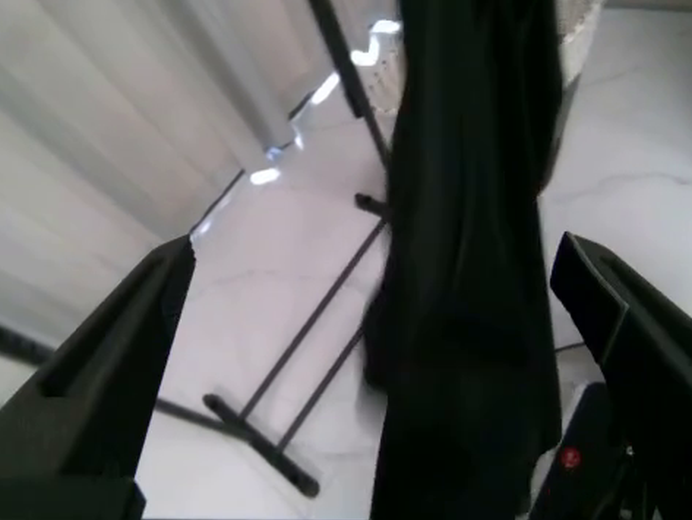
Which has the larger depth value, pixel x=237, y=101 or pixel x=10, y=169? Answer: pixel x=237, y=101
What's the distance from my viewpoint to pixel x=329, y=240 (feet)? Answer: 4.7
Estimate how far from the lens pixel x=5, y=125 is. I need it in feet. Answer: 3.5
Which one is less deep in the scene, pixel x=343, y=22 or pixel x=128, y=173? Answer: pixel x=128, y=173
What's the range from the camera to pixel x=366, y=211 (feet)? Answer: 4.7
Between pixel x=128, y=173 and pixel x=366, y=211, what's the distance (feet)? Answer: 2.3
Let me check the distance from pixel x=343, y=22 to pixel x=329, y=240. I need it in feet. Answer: 2.7
